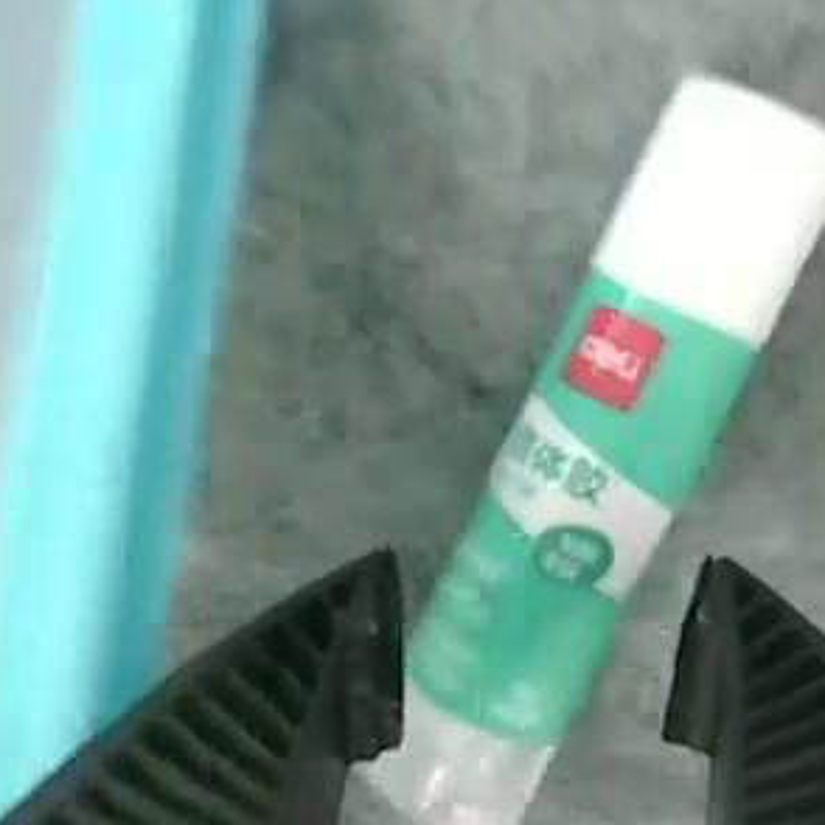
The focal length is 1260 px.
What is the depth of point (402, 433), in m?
0.147
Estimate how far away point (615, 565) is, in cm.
13.2
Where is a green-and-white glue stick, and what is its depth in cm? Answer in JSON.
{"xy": [621, 444], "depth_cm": 12.9}
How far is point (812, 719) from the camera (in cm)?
10.5
